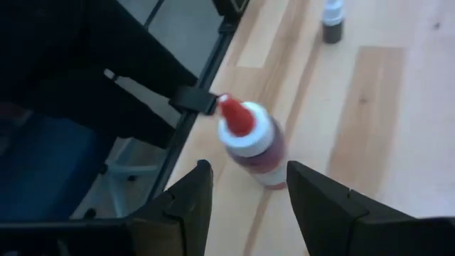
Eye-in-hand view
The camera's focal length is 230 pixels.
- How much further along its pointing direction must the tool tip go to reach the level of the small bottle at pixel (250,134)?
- 1.0 cm
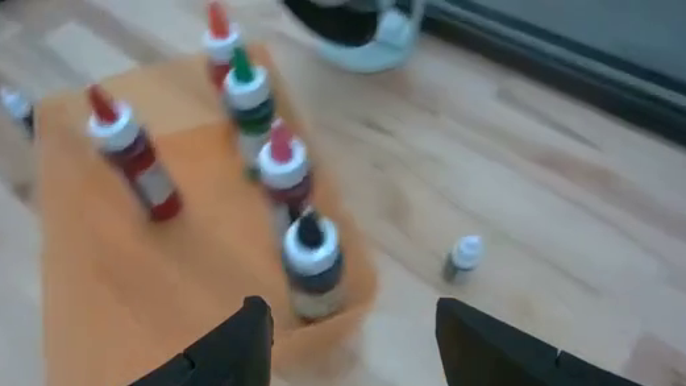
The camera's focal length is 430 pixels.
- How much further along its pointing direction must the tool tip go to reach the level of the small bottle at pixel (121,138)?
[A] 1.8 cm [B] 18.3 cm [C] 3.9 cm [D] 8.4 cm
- B
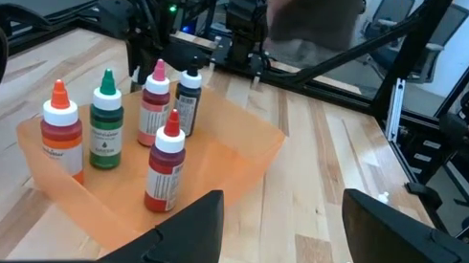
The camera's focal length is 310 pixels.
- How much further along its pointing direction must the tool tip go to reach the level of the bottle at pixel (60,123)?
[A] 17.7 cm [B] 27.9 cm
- A
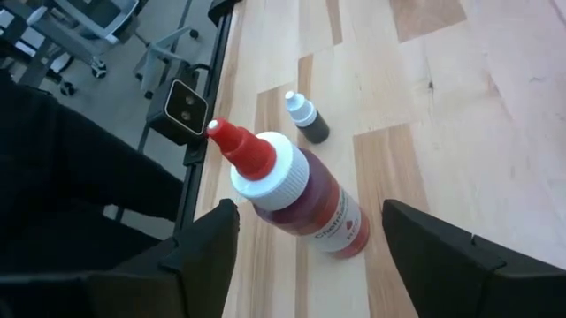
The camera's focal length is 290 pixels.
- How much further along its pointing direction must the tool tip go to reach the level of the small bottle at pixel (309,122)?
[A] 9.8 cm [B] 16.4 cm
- A
